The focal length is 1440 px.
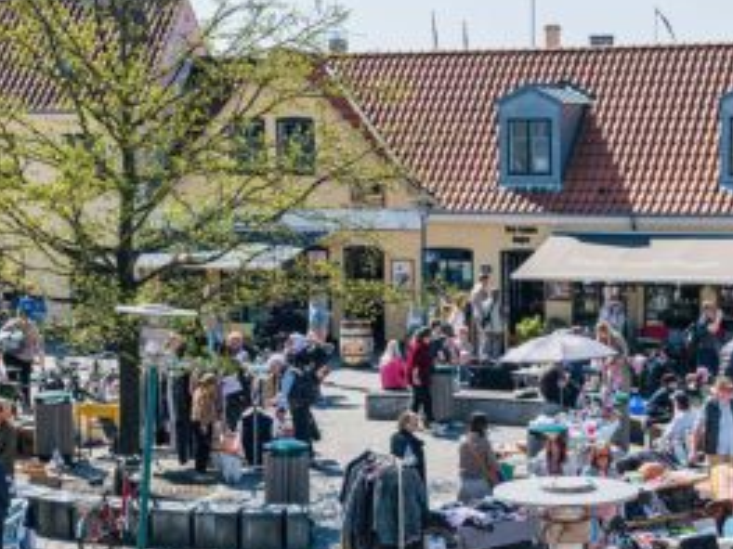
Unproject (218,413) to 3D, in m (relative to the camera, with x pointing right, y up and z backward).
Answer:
(-1.91, -1.82, -19.41)

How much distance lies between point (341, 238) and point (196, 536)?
1331cm

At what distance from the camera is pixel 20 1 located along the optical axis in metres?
17.7

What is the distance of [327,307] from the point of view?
96.4 feet

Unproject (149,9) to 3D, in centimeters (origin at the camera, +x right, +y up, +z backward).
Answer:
(-274, 338, -1881)

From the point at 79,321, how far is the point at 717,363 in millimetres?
10997

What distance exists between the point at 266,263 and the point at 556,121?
6.44 m

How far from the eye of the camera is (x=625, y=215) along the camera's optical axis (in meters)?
27.8

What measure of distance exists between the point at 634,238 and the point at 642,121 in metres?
2.86

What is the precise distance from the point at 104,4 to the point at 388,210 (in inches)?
427

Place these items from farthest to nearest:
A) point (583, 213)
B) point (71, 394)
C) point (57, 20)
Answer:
1. point (583, 213)
2. point (71, 394)
3. point (57, 20)

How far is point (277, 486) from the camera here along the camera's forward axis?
16680 millimetres

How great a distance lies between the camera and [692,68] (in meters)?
29.2

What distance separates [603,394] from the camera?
69.3 ft

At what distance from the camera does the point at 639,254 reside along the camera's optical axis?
87.6 feet

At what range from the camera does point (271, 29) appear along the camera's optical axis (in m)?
18.2

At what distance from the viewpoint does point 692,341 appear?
2424cm

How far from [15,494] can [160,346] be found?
708 centimetres

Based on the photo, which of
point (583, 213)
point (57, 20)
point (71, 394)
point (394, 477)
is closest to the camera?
point (394, 477)

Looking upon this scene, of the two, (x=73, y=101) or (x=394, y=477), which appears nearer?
(x=394, y=477)

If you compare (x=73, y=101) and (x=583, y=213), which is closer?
(x=73, y=101)

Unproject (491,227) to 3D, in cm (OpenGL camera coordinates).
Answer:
(251, 95, -2896)

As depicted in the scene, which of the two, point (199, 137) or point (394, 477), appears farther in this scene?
point (199, 137)
